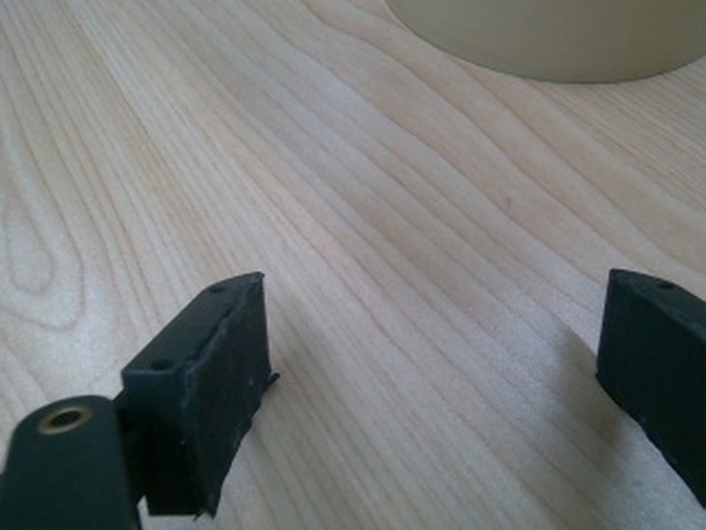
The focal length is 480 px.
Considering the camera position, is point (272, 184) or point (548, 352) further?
point (272, 184)

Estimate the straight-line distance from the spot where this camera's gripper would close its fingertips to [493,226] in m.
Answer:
0.026

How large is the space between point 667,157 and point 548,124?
3.4 cm

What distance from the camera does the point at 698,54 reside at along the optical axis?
0.470ft

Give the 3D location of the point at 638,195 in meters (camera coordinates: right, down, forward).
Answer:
(0.076, -0.018, 0.121)

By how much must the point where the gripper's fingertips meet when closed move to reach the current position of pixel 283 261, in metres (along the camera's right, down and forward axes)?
(-0.035, -0.007, 0.008)

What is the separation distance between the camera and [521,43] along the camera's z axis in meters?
0.139

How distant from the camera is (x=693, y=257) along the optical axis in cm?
11.1

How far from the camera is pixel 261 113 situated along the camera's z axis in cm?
14.6

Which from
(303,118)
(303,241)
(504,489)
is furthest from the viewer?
(303,118)

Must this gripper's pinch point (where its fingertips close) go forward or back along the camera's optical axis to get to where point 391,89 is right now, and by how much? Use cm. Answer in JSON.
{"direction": "forward", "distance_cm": 3.6}

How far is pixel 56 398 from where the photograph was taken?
108mm

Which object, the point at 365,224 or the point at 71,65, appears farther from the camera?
the point at 71,65

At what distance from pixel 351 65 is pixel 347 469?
0.120 metres

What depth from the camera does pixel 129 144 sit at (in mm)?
143

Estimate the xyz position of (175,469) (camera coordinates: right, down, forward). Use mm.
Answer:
(-23, 26, 64)

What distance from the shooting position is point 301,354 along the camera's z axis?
0.107 metres

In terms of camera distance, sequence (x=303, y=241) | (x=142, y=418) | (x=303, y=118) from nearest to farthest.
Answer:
1. (x=142, y=418)
2. (x=303, y=241)
3. (x=303, y=118)

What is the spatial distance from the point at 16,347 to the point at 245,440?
5.8 cm

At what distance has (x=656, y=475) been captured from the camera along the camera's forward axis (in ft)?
0.290

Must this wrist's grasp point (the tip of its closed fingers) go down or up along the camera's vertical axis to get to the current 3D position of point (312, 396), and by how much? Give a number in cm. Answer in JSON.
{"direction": "down", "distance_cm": 2.1}

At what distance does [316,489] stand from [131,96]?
0.423 feet

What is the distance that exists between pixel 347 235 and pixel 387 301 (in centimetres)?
2.1

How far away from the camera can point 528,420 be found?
0.314ft

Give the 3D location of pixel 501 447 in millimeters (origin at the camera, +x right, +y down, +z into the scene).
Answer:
(30, 36, 94)
